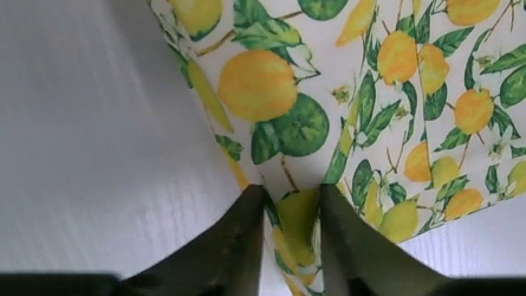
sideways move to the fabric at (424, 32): Right 5.1 centimetres
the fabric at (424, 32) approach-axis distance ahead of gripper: 6.1 centimetres
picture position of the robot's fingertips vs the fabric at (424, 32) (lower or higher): Lower
